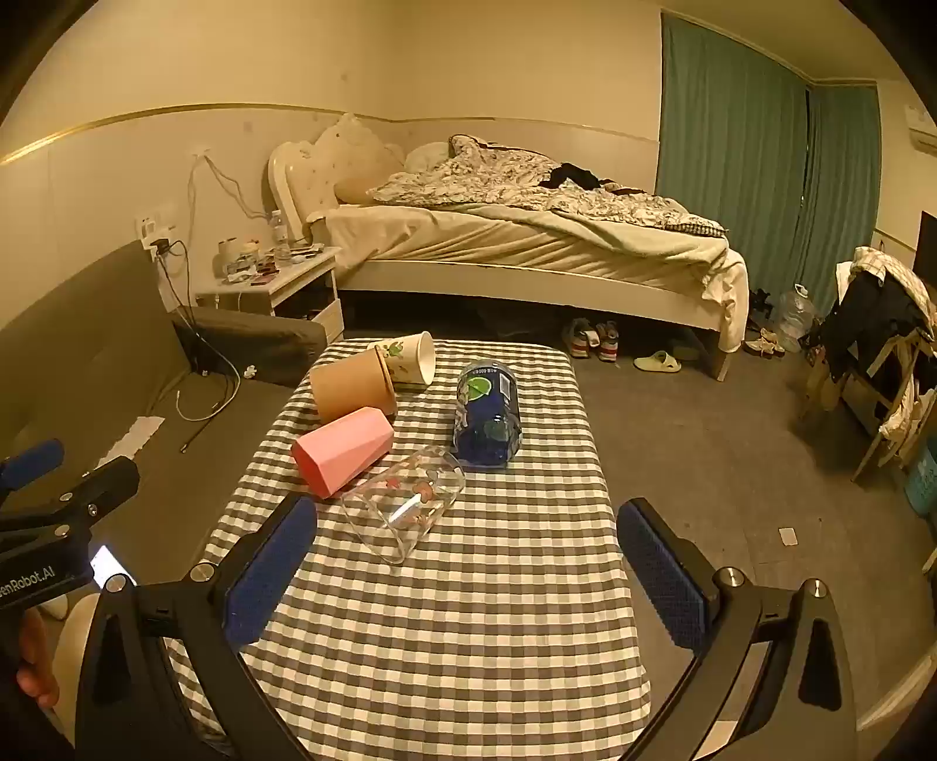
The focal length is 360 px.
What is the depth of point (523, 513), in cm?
32.6
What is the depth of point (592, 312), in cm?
157.2
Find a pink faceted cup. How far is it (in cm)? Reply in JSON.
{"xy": [343, 449], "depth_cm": 31.9}
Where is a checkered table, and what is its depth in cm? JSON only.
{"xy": [469, 632], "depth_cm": 23.3}
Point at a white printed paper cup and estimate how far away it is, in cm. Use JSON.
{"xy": [410, 357], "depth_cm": 44.4}
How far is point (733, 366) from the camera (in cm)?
155.7
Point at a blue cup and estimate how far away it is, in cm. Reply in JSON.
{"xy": [486, 415], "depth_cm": 35.0}
